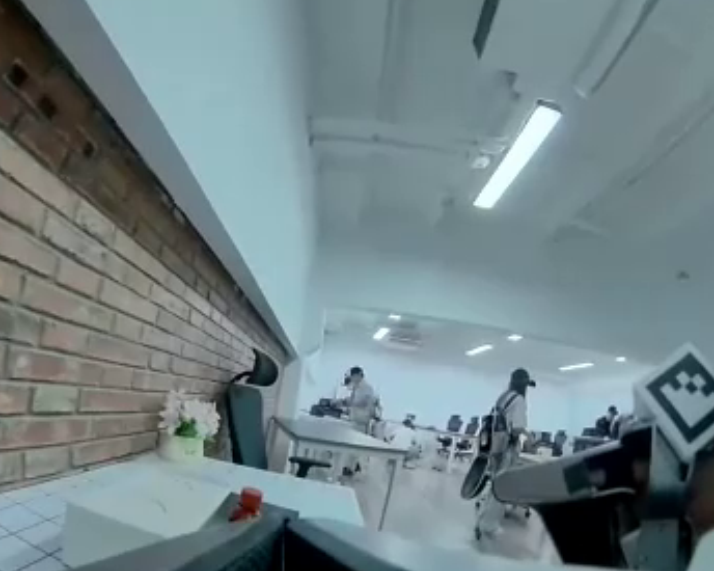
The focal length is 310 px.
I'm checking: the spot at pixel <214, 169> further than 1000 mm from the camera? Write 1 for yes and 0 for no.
0
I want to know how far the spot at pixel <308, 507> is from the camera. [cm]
57.6 cm.
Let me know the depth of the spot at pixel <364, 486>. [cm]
330.9 cm.
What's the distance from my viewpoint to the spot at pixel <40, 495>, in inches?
10.1 in.
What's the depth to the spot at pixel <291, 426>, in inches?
92.8 in.
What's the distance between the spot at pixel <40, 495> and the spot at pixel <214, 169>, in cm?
81.0 cm.
